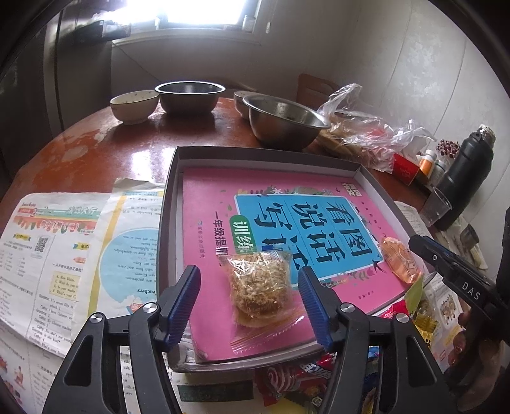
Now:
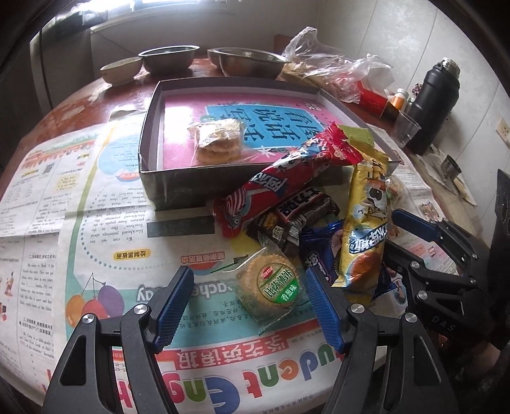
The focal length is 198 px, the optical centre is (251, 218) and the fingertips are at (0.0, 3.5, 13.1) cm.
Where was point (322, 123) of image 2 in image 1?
[364, 219]
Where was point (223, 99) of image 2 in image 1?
[255, 179]
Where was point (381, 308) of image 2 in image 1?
out of view
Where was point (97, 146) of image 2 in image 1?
[97, 238]
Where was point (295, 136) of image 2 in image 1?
[340, 253]
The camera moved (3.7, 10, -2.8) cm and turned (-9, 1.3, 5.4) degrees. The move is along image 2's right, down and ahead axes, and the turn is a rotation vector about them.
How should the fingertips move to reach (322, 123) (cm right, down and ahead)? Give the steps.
Match in image 1: (364, 219)
Lens distortion: too large to triangulate
Depth by eye ≈ 27.2 cm
Right of the camera ≈ 11.3 cm
Down from the camera ≈ -15.0 cm
From the fingertips = (right, down, depth) − fingertips = (11.3, -15.0, 27.2) − (0.0, 3.5, 13.1) = (11.3, -18.5, 14.1) cm
Would closing now pinch that exact spot? no
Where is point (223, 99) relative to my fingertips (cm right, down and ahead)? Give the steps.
Match in image 1: (255, 179)
Lens distortion: too large to triangulate
Depth by eye ≈ 26.2 cm
Right of the camera ≈ -4.2 cm
Down from the camera ≈ -18.3 cm
From the fingertips = (right, down, depth) − fingertips = (-4.2, -18.3, 26.2) − (0.0, 3.5, 13.1) = (-4.2, -21.8, 13.1) cm
Would closing now pinch that exact spot? no
